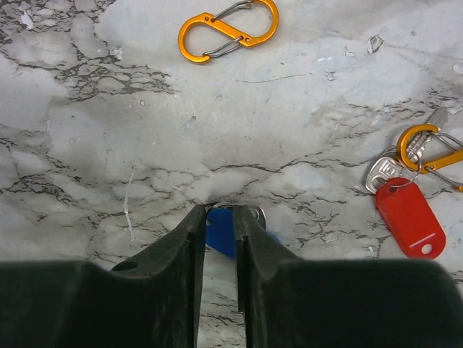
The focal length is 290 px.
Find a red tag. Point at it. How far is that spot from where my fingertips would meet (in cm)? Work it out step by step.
Where the fingertips would meet: at (219, 210), depth: about 14.9 cm
Red tag: at (417, 231), depth: about 14.5 cm
Ahead = object depth - fingertip depth = 14.5 - 14.9 = -0.4 cm
Right of the fingertips: about 10.1 cm
Down from the fingertips: about 1.1 cm
Straight-line distance = sqrt(ahead^2 + right^2 + down^2) = sqrt((-0.4)^2 + 10.1^2 + 1.1^2) = 10.2 cm
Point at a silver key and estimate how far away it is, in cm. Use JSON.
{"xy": [415, 148], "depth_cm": 14.1}
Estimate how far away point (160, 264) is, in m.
0.07
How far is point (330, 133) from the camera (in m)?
0.15
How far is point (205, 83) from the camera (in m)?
0.15
